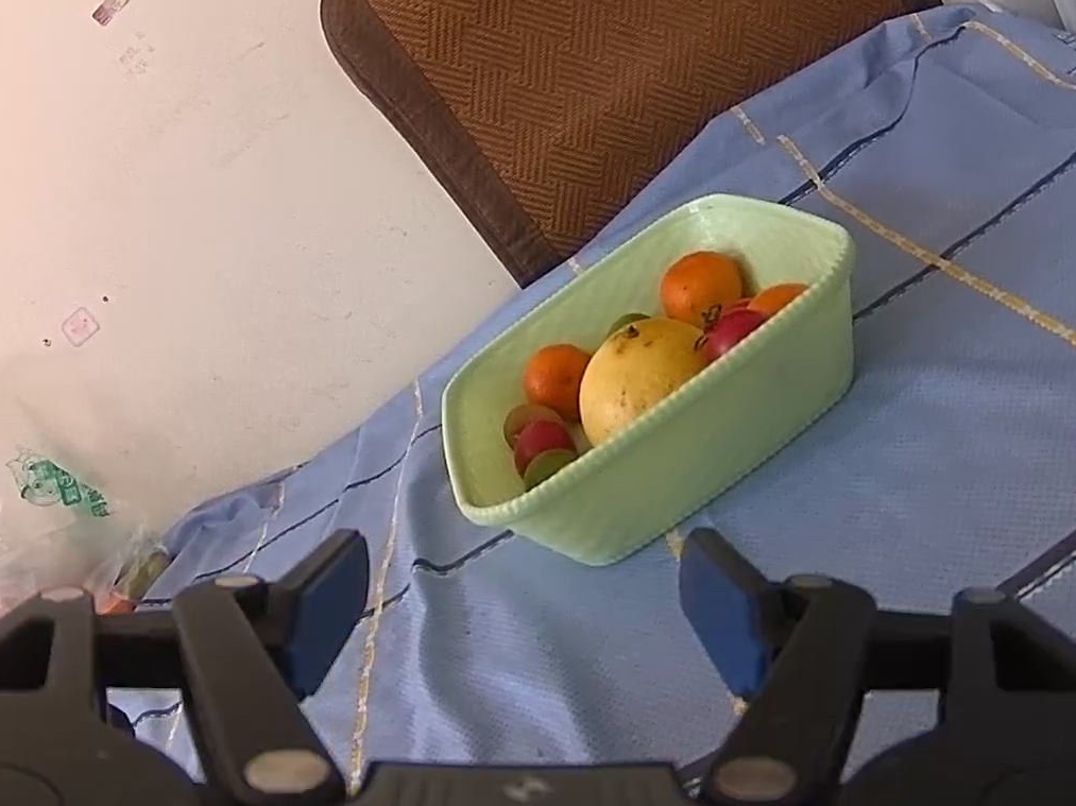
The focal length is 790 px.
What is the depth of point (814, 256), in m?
0.307
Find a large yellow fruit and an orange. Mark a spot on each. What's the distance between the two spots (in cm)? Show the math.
Large yellow fruit: pixel (647, 359), depth ≈ 28.9 cm
Orange: pixel (552, 373), depth ≈ 39.8 cm
Offset in the image plane ≈ 3.1 cm
Depth offset = 39.8 - 28.9 = 10.9 cm
Distance = √(offset in the image plane² + depth offset²) = √(3.1² + 10.9²) = 11.3 cm
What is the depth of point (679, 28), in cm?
51.3
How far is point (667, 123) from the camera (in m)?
0.541
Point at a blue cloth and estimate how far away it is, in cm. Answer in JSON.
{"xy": [907, 483], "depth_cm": 23.4}
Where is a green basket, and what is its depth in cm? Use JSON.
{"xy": [765, 392], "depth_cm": 26.9}
